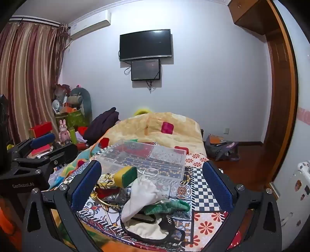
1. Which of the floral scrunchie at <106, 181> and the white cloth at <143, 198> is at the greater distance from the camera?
the floral scrunchie
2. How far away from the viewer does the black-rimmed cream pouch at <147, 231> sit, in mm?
180 mm
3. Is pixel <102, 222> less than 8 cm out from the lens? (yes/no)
no
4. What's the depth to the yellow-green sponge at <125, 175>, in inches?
9.7 in
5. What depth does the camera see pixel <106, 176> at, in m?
0.295 m
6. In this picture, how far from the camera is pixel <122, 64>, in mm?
1534 mm
